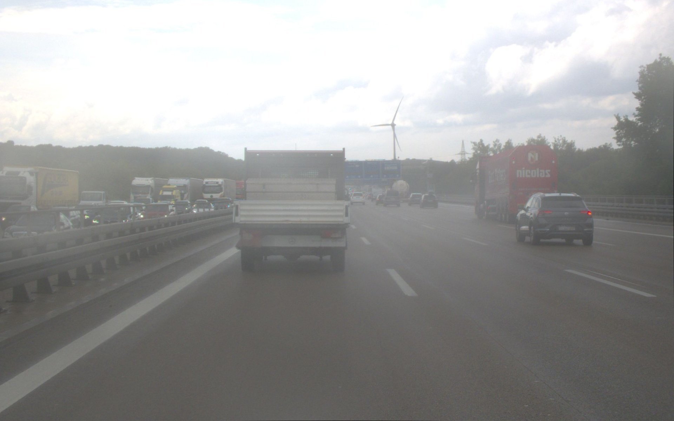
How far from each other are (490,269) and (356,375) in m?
13.9

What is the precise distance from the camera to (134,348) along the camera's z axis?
461 inches

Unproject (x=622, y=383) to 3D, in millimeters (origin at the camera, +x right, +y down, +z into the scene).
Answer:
(2346, 1435, 9788)

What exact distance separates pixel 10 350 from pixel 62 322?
2250 mm

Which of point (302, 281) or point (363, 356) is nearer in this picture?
point (363, 356)

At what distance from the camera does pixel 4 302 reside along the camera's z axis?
14.0m

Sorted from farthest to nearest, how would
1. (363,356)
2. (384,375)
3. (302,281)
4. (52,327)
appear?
(302,281), (52,327), (363,356), (384,375)

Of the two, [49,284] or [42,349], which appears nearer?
[42,349]

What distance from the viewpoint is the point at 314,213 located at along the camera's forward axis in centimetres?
1990

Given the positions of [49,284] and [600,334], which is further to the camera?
[49,284]

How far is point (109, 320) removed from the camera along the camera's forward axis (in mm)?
14243

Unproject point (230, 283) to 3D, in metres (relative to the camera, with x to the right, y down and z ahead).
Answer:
(-1.74, 1.28, 20.06)

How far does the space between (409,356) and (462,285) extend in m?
8.49

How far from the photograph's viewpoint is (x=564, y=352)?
38.0ft

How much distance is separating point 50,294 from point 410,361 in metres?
7.14

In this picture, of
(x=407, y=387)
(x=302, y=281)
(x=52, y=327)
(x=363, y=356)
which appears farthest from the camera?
(x=302, y=281)

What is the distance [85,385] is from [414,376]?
2.68m

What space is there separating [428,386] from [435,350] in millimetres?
2202

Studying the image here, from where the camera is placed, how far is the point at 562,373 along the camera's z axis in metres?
10.2

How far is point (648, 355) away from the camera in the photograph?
11.5 metres

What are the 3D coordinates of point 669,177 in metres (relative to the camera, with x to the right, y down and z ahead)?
(21.65, -1.85, 77.80)

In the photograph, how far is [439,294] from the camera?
58.9 ft

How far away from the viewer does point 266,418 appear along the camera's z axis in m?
8.14
